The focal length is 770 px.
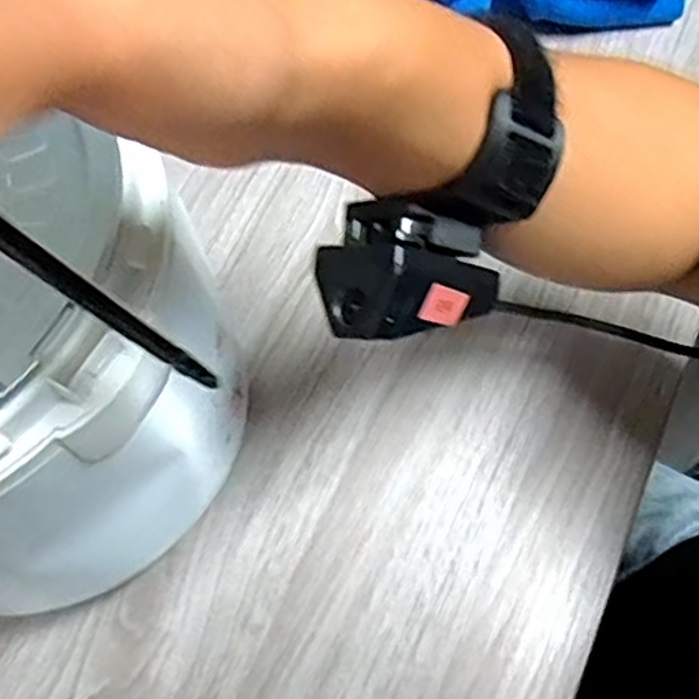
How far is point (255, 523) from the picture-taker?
399mm

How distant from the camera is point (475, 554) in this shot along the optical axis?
0.385 m

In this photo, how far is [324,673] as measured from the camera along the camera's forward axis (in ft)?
1.199

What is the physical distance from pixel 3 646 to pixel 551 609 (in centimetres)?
26.7

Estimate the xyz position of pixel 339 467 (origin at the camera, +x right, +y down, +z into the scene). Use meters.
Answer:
(-0.004, 0.063, 0.409)

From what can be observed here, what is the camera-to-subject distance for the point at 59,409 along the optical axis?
0.241 metres

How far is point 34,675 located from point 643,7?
20.96 inches

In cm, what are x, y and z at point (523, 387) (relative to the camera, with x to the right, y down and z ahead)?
(9.7, 2.2, 42.1)

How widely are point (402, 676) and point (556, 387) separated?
173 millimetres

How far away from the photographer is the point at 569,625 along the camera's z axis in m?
0.368

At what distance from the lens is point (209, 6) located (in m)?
0.141

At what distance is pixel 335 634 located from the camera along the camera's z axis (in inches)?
14.66

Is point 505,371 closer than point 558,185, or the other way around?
point 558,185

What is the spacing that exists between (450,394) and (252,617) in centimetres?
15.5

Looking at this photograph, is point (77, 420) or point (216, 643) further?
point (216, 643)

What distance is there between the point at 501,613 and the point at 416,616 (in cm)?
4.2

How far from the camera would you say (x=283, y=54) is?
154 mm

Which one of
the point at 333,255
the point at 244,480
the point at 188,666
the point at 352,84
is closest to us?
the point at 352,84

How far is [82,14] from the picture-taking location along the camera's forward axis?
12.9 cm

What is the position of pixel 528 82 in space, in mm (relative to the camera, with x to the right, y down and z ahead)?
(52, -77, 223)

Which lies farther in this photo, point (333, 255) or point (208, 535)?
point (208, 535)

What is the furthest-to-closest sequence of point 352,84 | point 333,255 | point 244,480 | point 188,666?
point 244,480
point 188,666
point 333,255
point 352,84

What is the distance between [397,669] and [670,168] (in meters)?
0.254
